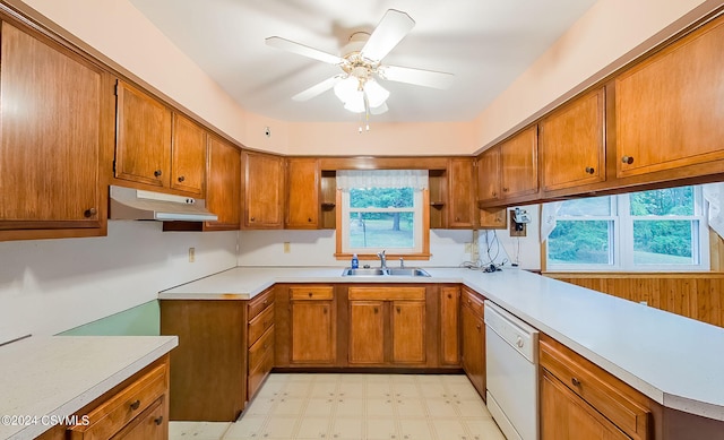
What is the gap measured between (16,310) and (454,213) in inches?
121

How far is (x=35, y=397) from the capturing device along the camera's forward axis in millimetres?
857

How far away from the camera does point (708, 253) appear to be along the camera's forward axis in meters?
3.06

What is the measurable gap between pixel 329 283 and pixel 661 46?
2.51 m

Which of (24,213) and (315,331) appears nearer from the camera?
(24,213)

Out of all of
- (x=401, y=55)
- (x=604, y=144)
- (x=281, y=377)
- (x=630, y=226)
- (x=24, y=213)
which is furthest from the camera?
(x=630, y=226)

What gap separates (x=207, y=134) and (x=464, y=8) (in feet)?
6.27

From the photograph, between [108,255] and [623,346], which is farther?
[108,255]

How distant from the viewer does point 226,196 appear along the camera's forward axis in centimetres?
255

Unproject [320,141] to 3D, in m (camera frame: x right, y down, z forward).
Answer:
(-0.43, -0.81, 3.07)

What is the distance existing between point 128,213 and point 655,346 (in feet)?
7.54

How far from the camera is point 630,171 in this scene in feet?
4.42

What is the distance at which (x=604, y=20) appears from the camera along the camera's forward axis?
1378mm

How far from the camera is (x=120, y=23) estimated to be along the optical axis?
1385 millimetres

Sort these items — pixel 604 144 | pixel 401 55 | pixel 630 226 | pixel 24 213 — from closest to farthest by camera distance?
pixel 24 213 < pixel 604 144 < pixel 401 55 < pixel 630 226

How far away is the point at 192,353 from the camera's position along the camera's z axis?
2.08 metres

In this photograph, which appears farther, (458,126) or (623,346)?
(458,126)

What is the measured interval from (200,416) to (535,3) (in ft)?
10.4

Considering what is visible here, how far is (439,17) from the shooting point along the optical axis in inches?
59.4

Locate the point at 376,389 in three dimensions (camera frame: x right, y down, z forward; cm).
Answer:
(12, 142, 248)

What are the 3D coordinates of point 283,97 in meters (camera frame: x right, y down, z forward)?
(-0.66, -1.02, 2.48)

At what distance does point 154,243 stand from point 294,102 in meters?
1.54

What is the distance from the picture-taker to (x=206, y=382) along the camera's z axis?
6.84 ft
